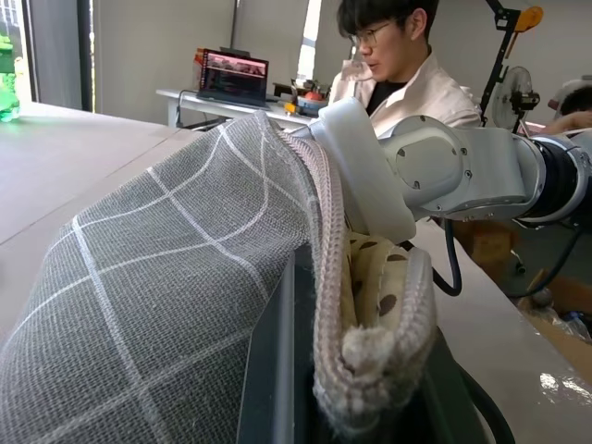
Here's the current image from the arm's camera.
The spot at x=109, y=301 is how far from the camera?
~4 in
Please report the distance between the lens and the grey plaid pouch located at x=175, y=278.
~4 in
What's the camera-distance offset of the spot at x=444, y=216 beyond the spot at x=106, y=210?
~3 in
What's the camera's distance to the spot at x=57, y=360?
~3 in
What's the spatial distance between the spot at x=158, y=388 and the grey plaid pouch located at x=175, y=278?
~1 in
